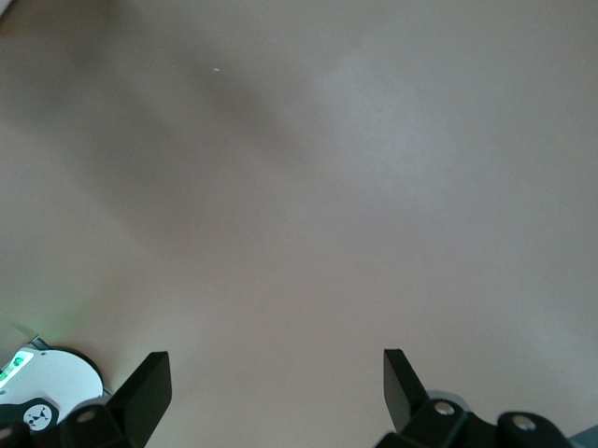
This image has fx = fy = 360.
line length the point at x=233, y=327 to the point at x=567, y=255 (mm) ... 524
line length the point at x=498, y=77 to the point at x=31, y=28 (mm) ... 593
line length the point at x=140, y=121 to the point at x=112, y=43 (mm) ... 100
the point at x=567, y=255 depth estimate (mm) ... 523
distance from camera to the point at x=233, y=327 (mm) ... 602
the point at x=140, y=121 distance to camera (mm) ... 491
distance camera to the point at x=236, y=134 (mm) ... 490
the point at x=498, y=77 depth from viewpoint (mm) ... 446
